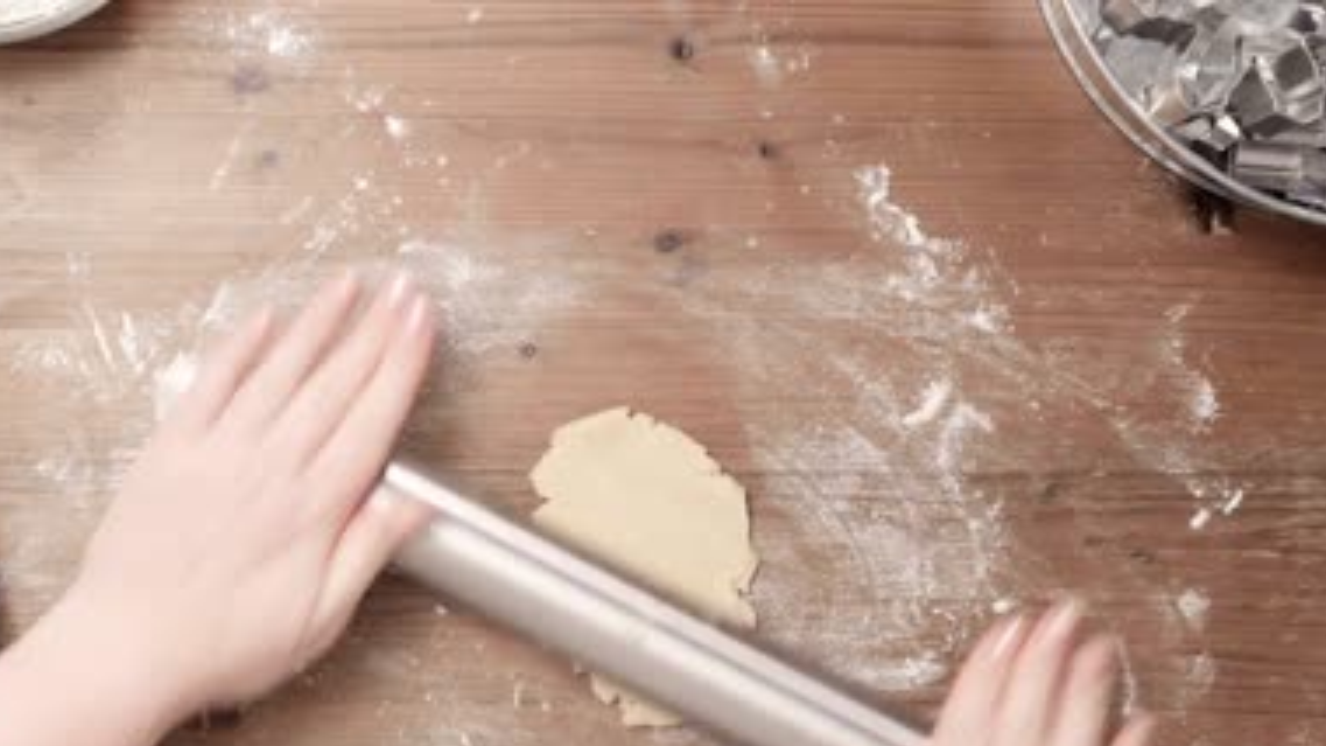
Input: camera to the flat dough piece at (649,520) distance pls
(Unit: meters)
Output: 1.125 m.
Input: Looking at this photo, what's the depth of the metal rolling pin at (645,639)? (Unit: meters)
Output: 1.073 m.
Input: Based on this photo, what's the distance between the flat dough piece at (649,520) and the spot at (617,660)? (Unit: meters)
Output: 0.072 m.
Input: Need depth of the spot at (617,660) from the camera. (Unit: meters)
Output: 1.077 m.
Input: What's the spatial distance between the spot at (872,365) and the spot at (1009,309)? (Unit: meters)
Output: 0.059 m.
